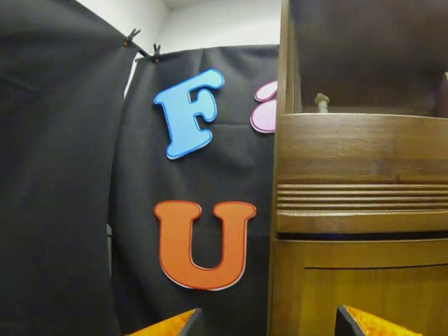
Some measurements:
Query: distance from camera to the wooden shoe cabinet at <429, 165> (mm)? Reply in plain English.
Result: Relative to the camera, the wooden shoe cabinet at <429, 165> sits at a depth of 211 millimetres.
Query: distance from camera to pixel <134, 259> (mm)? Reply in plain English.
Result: Relative to the camera, pixel <134, 259> sits at a depth of 695 millimetres.
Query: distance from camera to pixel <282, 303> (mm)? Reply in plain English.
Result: Relative to the camera, pixel <282, 303> sits at a depth of 219 millimetres.
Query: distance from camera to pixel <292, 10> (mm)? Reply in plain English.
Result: Relative to the camera, pixel <292, 10> sits at a depth of 481 millimetres.
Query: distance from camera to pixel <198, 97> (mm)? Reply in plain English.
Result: Relative to the camera, pixel <198, 97> sits at a depth of 816 millimetres.
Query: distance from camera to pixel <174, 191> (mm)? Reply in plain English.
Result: Relative to the camera, pixel <174, 191> sits at a depth of 746 millimetres.
